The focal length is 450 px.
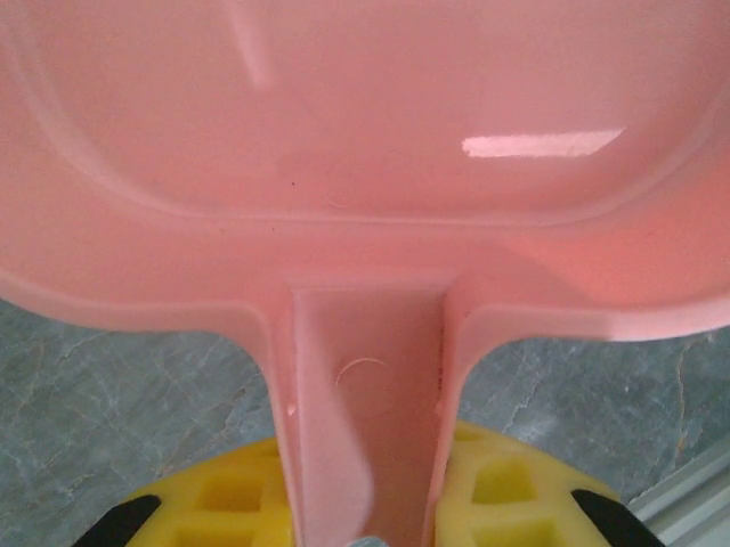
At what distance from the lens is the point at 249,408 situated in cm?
30.7

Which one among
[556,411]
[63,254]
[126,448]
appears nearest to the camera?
[63,254]

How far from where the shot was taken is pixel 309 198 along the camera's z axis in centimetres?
8.0

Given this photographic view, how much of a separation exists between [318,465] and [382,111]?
0.192ft

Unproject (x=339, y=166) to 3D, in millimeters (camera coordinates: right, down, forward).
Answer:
(-4, -19, 79)

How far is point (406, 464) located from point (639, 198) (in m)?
0.058

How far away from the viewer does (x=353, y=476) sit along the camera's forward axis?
0.070 meters

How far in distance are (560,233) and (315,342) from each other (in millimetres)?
45

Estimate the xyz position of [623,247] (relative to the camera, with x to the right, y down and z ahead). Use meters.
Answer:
(0.041, -0.004, 0.069)

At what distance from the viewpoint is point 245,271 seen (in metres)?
0.064

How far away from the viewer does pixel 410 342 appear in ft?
0.204

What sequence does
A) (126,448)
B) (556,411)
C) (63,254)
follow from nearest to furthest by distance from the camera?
(63,254) → (126,448) → (556,411)

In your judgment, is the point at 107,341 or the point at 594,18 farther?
the point at 107,341

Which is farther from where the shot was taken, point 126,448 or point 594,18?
point 126,448

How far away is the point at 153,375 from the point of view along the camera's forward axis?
299 mm

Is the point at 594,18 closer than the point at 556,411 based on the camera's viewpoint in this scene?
Yes

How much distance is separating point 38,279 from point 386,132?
0.056 meters

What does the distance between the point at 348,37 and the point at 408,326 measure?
0.048 m

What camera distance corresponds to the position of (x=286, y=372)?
0.199ft

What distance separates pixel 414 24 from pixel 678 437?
16.64 inches

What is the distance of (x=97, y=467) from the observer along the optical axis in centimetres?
28.4

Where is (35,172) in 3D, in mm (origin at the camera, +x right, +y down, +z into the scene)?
(-52, -16, 71)

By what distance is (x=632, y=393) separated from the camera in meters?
0.362
